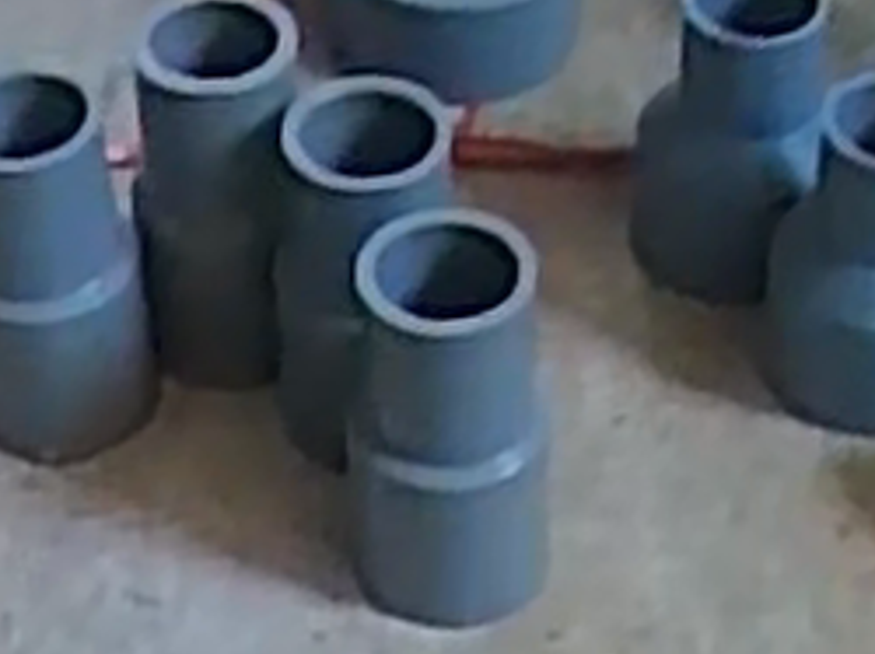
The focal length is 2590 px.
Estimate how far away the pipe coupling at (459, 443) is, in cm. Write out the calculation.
Edge pixels: (448, 207), (445, 629)
Actual span ≈ 8.3 cm
Span in pixels = √((448 - 445)² + (629 - 207)²) = 422 px
Distance from the camera = focal length · actual span / span in pixels = 2590 · 8.3 / 422 = 50.9 cm
